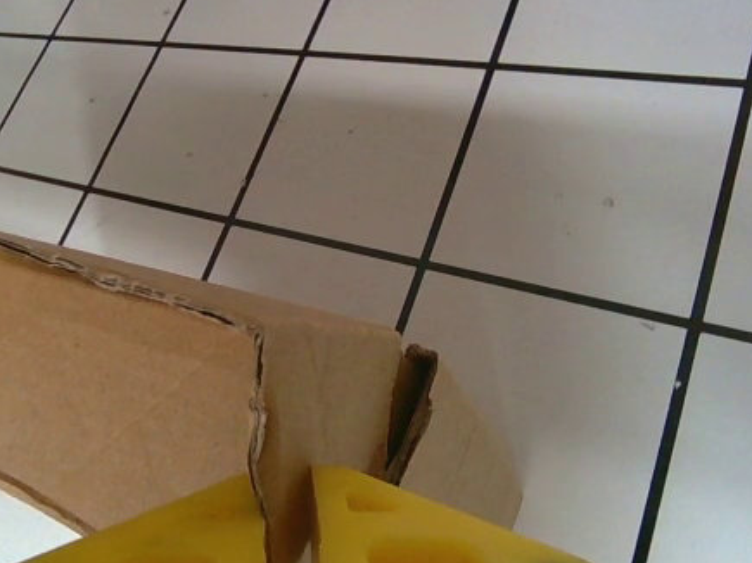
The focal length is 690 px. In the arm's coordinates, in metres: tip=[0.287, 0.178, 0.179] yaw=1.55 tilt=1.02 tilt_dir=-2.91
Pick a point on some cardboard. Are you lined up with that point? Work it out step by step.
Cardboard: pixel (106, 387)
Where the gripper would land if lowered vertically: (291, 507)
Offset right in the picture ≈ -0.042 m
Offset up in the picture ≈ 0.027 m
Picture right, in the arm's axes = (cos(yaw), sin(yaw)) = (cos(1.55), sin(1.55)) = (0.021, 1.000)
Picture up, in the arm's axes = (-sin(yaw), cos(yaw)) = (-1.000, 0.021)
Move = offset right × picture right + offset up × picture up = -0.042 × (0.021, 1.000) + 0.027 × (-1.000, 0.021) = (-0.028, -0.041) m
New position = tip + move = (0.287, 0.178) + (-0.028, -0.041) = (0.259, 0.137) m
Length of the move = √((-0.028)² + (-0.041)²) = 0.050 m
Lined up (within 0.02 m)? 0.050 ≥ 0.02, so no
